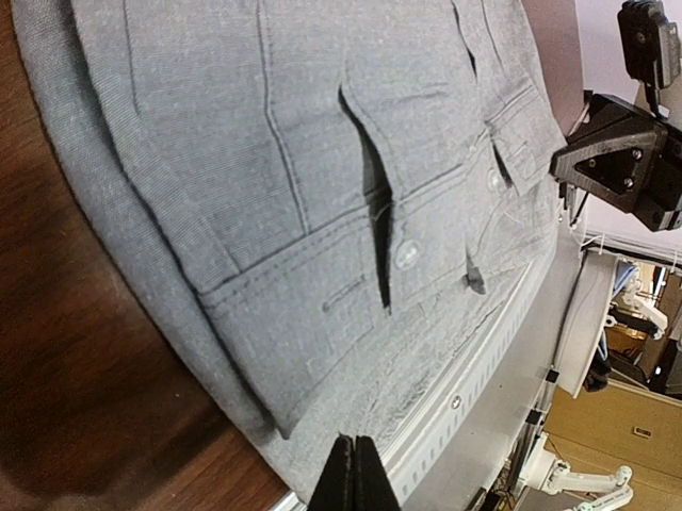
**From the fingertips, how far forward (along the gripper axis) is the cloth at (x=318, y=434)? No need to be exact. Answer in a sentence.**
Moving straight along its axis, the tool tip reaches the level of the cloth at (x=318, y=434) after 0.02 m.

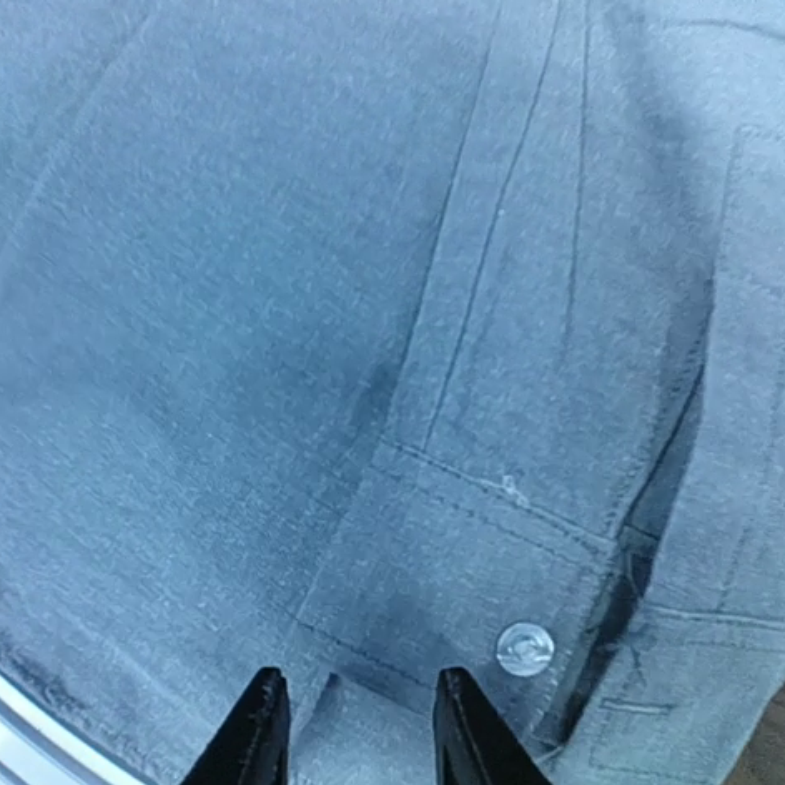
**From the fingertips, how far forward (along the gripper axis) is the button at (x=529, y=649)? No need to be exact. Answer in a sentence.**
Moving straight along its axis, the tool tip reaches the level of the button at (x=529, y=649) after 0.02 m.

